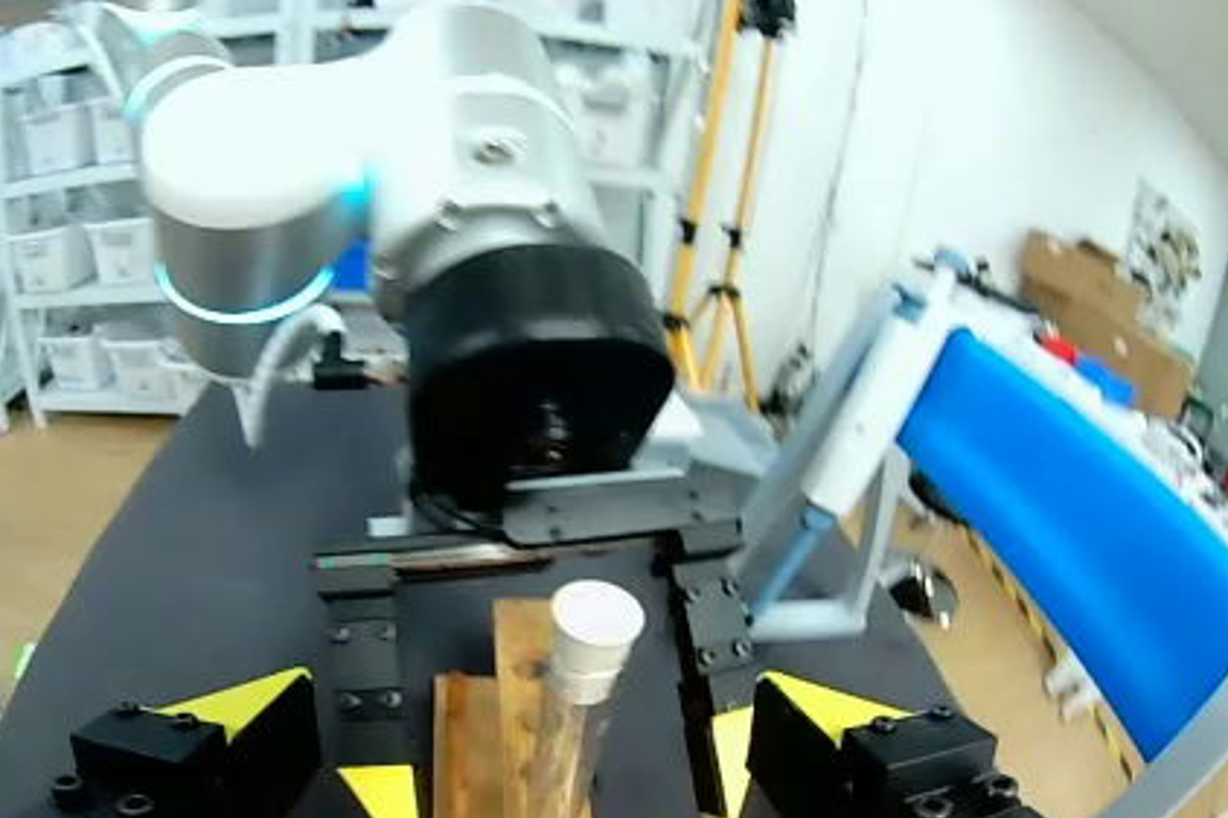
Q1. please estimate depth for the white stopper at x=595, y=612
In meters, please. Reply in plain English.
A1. The white stopper at x=595, y=612 is at a depth of 0.151 m.

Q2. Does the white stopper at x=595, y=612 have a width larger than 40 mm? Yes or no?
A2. No

